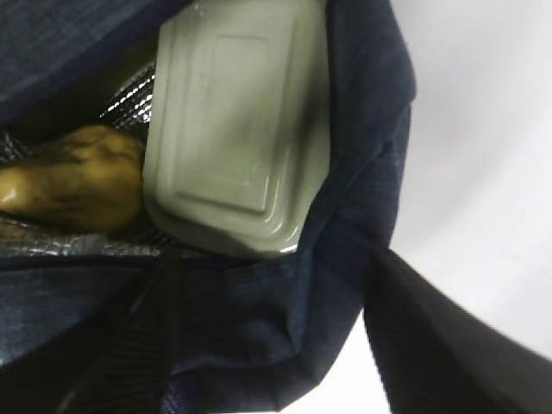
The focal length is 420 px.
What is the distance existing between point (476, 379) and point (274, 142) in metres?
0.145

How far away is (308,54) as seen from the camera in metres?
0.187

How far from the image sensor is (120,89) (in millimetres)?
261

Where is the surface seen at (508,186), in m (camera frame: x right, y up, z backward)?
(0.149, 0.003, -0.276)

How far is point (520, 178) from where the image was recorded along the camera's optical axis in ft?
0.904

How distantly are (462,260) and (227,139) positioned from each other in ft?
0.599

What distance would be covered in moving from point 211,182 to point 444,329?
140mm

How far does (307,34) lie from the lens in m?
0.187

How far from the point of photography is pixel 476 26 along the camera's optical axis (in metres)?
0.266

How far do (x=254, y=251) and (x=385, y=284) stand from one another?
4.11 inches

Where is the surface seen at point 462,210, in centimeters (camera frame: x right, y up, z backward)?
(12.1, -1.2, -27.8)

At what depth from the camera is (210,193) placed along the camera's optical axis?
0.202 meters

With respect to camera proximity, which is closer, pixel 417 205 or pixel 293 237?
pixel 293 237

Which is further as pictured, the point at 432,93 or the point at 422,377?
the point at 432,93

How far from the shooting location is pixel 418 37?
0.875 ft

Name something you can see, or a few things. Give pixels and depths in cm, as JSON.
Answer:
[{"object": "yellow-orange pear", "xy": [72, 185], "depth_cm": 20.1}]

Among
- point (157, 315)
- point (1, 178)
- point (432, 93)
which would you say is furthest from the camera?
point (432, 93)

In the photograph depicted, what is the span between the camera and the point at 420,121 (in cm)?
27.2
